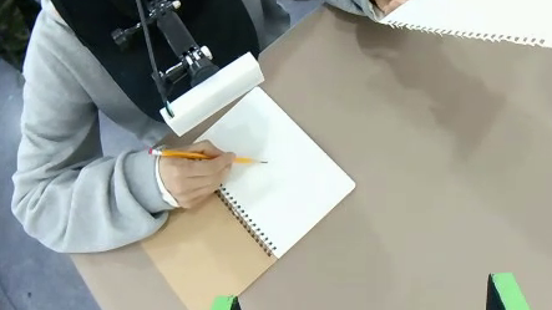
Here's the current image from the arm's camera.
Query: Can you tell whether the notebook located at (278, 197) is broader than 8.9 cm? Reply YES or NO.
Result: YES
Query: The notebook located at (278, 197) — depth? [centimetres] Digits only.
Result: 59.6
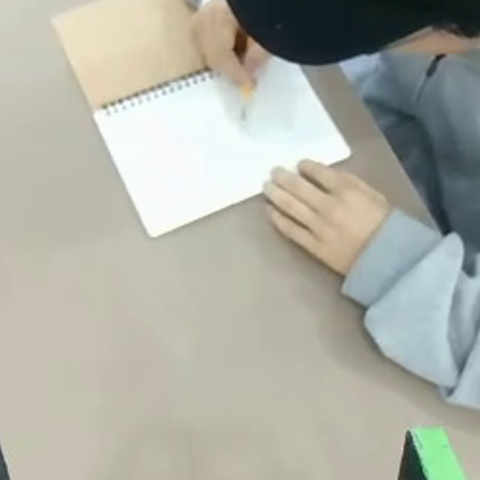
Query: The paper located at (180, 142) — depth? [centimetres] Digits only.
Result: 64.2
